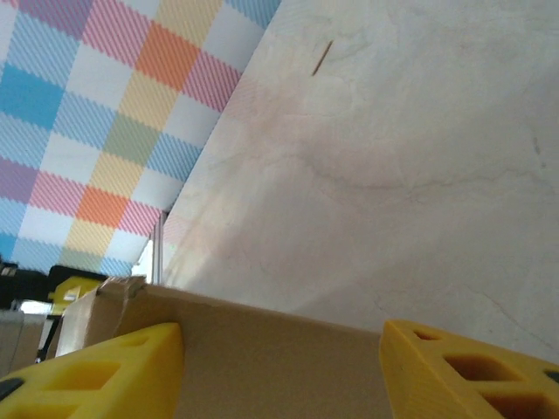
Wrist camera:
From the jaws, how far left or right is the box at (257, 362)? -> That's 7 mm to the left.
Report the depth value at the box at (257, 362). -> The depth is 106 mm.
